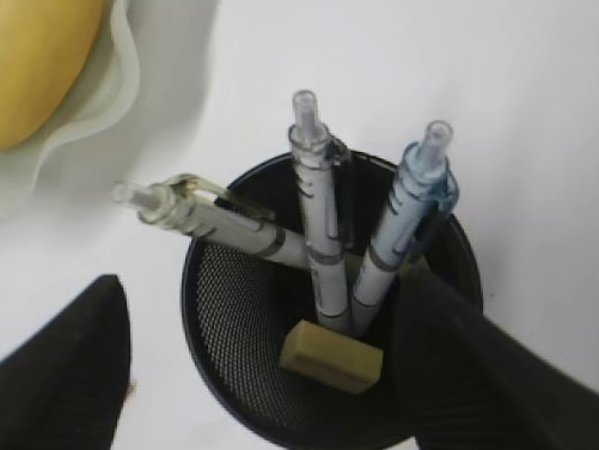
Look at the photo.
**Looking down the gripper's axis, how far ahead of the tips is the pen near (425, 182) (meters)?**
0.022 m

**Which side would I find the pen near (425, 182) on relative to my fingers, left or right?**
right

**Which way, up or down in the wrist camera picture, should the jaws move so they point straight at the pen near (425, 182)?**
up

